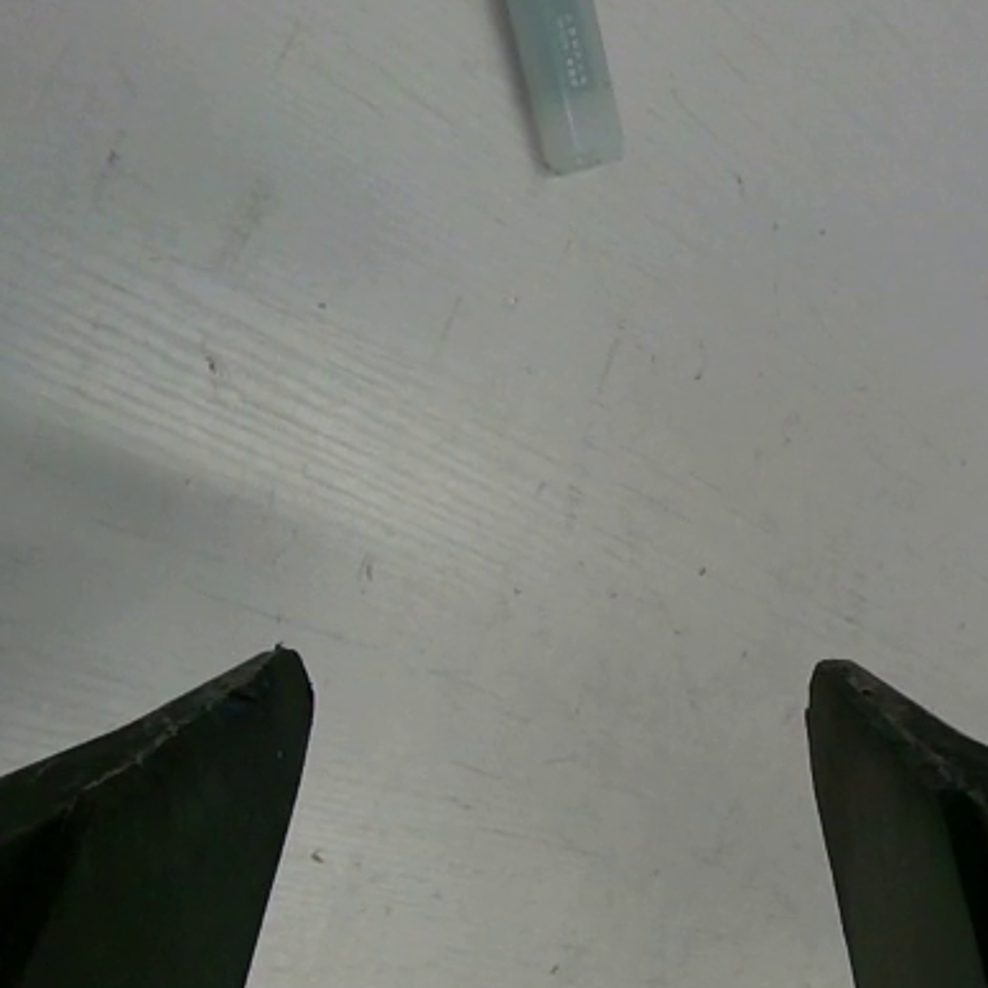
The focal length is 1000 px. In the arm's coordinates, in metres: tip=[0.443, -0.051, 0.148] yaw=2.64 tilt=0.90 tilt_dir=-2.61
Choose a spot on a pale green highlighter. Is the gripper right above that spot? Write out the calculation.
Pale green highlighter: at (558, 49)
Going straight down, the gripper lands at: (297, 566)
Offset right in the image ~ 0.066 m
Offset up in the image ~ 0.133 m
Image right, in the arm's axes = (cos(yaw), sin(yaw)) = (cos(2.64), sin(2.64)) = (-0.877, 0.481)
Image up, in the arm's axes = (-sin(yaw), cos(yaw)) = (-0.481, -0.877)
Move = offset right * image right + offset up * image up = 0.066 * (-0.877, 0.481) + 0.133 * (-0.481, -0.877) = (-0.122, -0.085) m
Target = tip + move = (0.443, -0.051) + (-0.122, -0.085) = (0.321, -0.136) m
Distance to move = sqrt((-0.122)**2 + (-0.085)**2) = 0.149 m
Lined up (within 0.02 m)? 0.149 >= 0.02, so no
